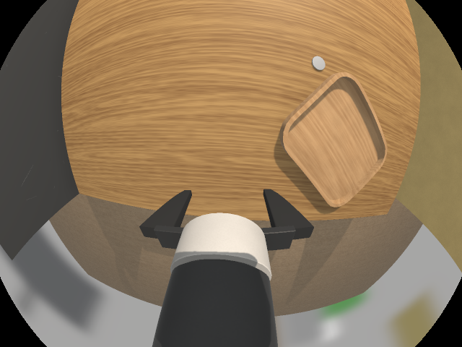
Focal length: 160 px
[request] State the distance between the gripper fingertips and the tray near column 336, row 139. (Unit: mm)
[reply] 176 mm
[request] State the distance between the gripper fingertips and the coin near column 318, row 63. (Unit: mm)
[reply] 208 mm
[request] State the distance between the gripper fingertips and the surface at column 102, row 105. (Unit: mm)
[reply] 247 mm
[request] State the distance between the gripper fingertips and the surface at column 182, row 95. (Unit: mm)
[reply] 136 mm
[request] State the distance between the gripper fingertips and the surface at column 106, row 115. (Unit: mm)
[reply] 233 mm
